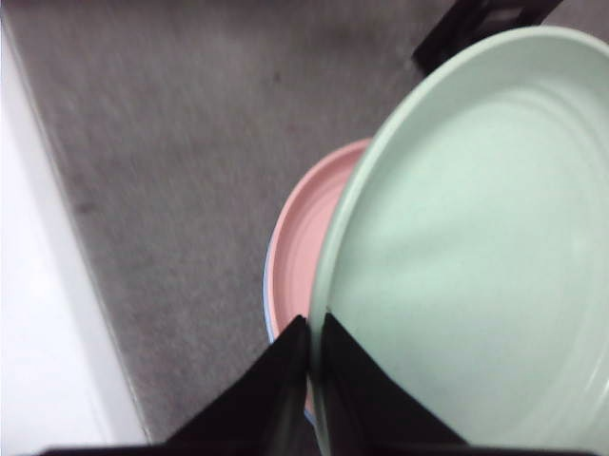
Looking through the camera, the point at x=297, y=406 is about 98 mm away.
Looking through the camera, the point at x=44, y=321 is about 213 mm away.
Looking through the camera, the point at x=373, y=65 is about 356 mm away.
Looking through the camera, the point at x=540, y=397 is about 183 mm away.
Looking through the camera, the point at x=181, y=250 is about 249 mm away.
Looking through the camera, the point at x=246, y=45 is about 318 mm away.
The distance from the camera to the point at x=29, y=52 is 257 mm.
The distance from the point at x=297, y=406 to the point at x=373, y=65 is 317 mm.
